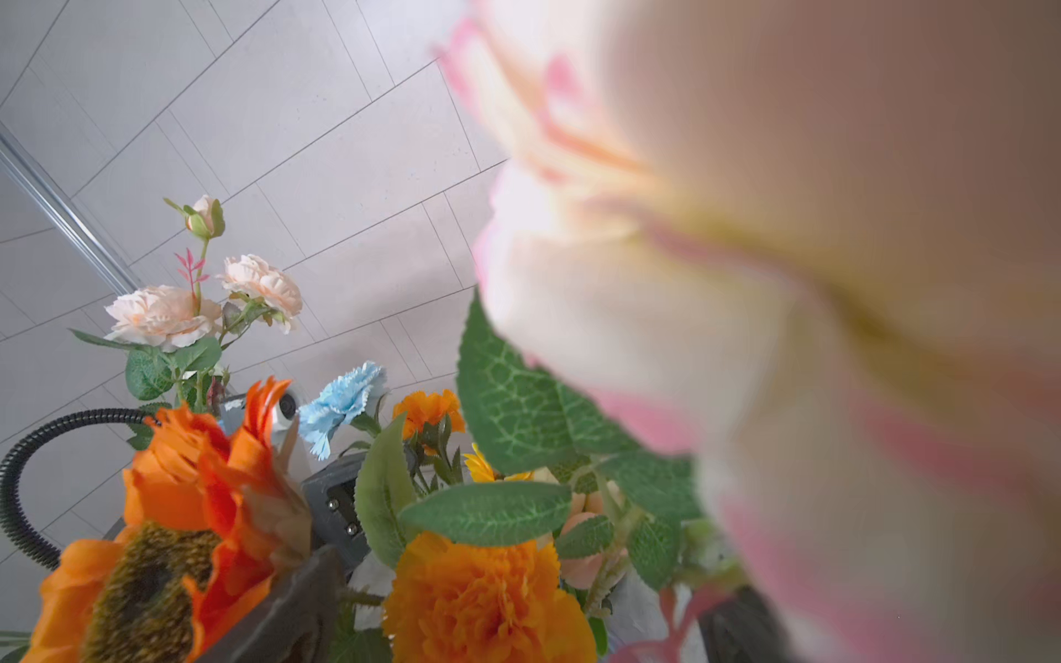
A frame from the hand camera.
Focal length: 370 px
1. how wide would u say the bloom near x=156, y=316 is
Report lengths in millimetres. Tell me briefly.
The physical width of the bloom near x=156, y=316 comes out to 49 mm.
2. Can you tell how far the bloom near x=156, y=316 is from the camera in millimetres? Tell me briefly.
The depth of the bloom near x=156, y=316 is 302 mm.
